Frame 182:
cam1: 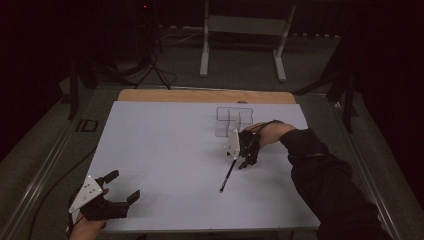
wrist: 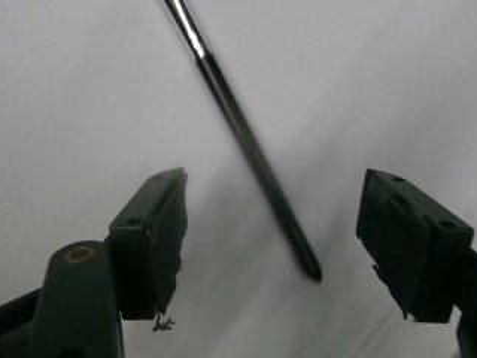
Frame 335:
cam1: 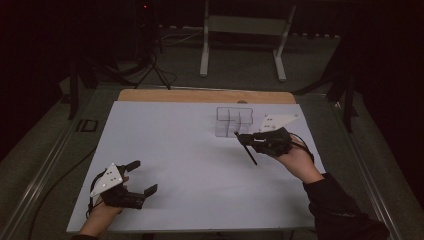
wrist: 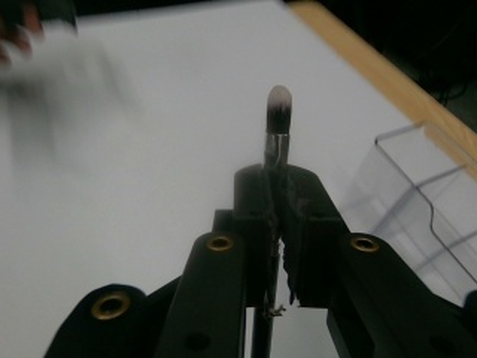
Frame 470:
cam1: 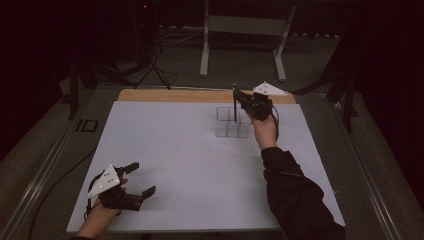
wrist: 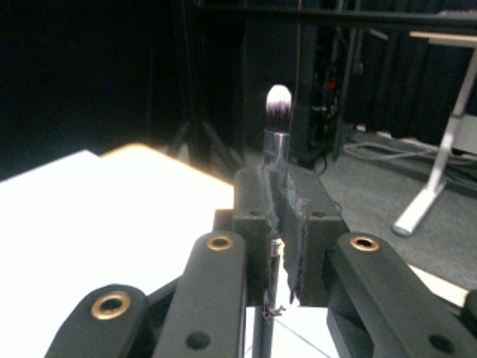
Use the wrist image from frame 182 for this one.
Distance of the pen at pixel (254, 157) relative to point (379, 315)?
Going straight from point (379, 315) to the pen at pixel (254, 157) covers 8.9 centimetres.
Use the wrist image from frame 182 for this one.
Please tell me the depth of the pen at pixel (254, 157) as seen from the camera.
The depth at the pen at pixel (254, 157) is 13.2 centimetres.
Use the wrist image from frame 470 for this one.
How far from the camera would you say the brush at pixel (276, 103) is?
Along the camera's viewing axis, the brush at pixel (276, 103) is 9.4 centimetres out.
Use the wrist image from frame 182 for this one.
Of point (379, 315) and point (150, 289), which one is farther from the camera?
When point (150, 289) and point (379, 315) are compared by camera distance, the farther is point (379, 315).
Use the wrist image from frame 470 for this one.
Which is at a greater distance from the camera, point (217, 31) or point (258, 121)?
Of point (217, 31) and point (258, 121), the more distant from the viewpoint is point (258, 121).
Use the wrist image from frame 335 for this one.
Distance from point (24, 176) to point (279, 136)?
Measured point to point, point (279, 136) and point (24, 176) are 30.2 centimetres apart.
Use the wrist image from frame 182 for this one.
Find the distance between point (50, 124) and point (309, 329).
Measured in 3D, the distance from point (50, 124) to point (309, 329) is 13.7 centimetres.
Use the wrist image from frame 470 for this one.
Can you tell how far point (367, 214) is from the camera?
The depth at point (367, 214) is 141.9 centimetres.
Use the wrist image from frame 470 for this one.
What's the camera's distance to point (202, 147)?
The distance between the lens and point (202, 147) is 158.0 centimetres.
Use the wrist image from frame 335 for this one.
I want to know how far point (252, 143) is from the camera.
From the look of it, point (252, 143) is 35.9 centimetres from the camera.
